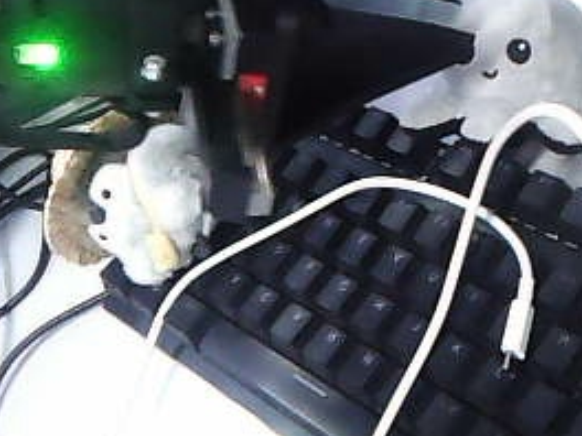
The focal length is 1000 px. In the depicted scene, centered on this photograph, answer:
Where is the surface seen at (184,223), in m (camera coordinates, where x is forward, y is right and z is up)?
(0.399, -0.042, -0.002)

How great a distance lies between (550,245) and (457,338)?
47 millimetres

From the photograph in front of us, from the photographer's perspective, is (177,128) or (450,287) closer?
(450,287)

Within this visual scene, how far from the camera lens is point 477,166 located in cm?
37.6

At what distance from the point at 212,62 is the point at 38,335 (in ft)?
0.79

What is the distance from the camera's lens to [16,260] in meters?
0.54

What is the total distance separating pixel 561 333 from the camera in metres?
0.32

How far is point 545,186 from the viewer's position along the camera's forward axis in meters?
0.35

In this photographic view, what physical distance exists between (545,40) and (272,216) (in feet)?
0.44

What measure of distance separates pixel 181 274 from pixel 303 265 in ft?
0.20

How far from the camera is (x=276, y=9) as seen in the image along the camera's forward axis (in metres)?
0.28

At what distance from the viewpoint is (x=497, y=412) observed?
0.33 m

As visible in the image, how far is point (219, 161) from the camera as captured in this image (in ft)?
0.94

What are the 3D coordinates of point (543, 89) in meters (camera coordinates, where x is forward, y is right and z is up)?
(0.366, 0.094, 0.048)

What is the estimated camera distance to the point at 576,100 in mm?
378

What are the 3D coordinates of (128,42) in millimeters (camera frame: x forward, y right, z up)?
(296, -47, 51)

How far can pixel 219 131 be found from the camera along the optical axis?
29.1 centimetres

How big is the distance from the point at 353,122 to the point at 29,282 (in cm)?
19.6

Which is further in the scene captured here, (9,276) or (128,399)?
(9,276)

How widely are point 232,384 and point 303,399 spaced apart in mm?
41

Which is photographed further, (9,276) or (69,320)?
(9,276)

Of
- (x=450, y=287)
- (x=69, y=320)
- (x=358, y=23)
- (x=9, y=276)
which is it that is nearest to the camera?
(x=358, y=23)

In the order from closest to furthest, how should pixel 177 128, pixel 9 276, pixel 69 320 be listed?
pixel 177 128 → pixel 69 320 → pixel 9 276
